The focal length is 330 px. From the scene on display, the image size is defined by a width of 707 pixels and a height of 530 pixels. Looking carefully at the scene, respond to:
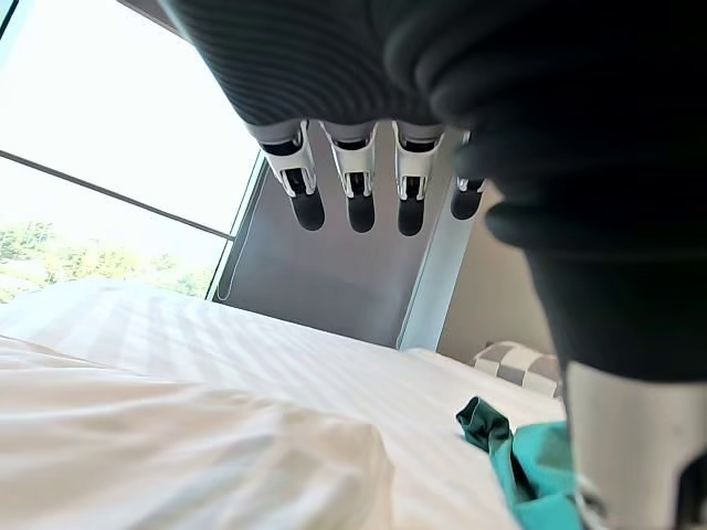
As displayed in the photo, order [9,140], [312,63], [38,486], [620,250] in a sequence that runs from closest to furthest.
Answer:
[620,250], [312,63], [38,486], [9,140]

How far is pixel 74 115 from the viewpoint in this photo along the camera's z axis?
140.5cm

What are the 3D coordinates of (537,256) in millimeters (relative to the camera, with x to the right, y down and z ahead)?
(31, -3, 60)

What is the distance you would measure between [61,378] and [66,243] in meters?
1.61

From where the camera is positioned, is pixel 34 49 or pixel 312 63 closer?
pixel 312 63

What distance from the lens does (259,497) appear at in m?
0.18

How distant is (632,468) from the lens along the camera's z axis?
0.202ft

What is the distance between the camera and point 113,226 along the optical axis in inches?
58.63

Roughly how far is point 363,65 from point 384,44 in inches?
0.72

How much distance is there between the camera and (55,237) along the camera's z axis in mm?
1416

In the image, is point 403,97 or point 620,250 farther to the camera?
point 403,97

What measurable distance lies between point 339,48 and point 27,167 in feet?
6.32

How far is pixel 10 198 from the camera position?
1.35 meters

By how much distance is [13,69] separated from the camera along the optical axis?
1.31 metres

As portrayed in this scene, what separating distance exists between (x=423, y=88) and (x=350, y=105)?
1.05 inches

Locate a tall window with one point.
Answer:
(88,134)

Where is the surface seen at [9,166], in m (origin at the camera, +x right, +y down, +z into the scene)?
(-1.436, -0.444, 1.339)

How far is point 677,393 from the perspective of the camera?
56 millimetres
